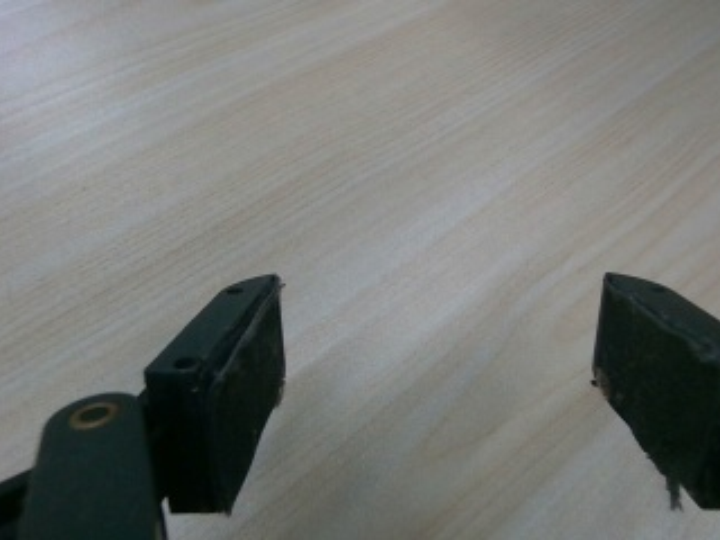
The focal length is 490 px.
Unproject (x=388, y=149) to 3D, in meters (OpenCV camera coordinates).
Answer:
(0.009, -0.039, 0.158)

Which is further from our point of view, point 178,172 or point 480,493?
point 178,172

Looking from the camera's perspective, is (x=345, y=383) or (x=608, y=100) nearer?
(x=345, y=383)

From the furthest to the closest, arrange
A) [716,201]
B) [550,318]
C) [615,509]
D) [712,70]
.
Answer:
[712,70], [716,201], [550,318], [615,509]

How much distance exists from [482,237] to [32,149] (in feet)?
0.45

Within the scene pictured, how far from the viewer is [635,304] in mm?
80

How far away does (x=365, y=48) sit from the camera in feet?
0.59

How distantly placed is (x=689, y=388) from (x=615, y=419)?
2.32 inches

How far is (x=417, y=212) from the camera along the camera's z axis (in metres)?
0.15

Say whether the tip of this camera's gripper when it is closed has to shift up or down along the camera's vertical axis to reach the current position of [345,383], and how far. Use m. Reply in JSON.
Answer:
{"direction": "down", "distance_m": 0.021}

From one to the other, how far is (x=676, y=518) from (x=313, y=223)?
0.12 m

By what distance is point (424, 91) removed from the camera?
171 millimetres

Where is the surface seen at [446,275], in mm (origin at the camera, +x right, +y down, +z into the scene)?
(25, 2, 137)

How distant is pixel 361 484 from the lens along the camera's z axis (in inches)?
4.41

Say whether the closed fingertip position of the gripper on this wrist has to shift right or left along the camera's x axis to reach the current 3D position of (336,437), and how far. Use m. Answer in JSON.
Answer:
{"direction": "left", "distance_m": 0.025}

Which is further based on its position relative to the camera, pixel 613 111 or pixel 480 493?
pixel 613 111

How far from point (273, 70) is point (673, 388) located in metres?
0.16

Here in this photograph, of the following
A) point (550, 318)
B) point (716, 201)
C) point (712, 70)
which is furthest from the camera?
point (712, 70)

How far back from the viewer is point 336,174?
0.15m

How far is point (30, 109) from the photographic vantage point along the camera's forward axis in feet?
0.54

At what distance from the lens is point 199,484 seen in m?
0.07

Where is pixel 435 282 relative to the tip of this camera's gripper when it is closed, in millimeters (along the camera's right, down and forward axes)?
(2, -4, 24)

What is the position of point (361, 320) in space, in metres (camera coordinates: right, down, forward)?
(0.001, 0.013, 0.131)

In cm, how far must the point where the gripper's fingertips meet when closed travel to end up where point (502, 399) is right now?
3.2

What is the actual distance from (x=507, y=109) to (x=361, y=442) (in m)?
0.12

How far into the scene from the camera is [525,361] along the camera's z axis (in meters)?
0.13

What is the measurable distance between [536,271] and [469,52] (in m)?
0.09
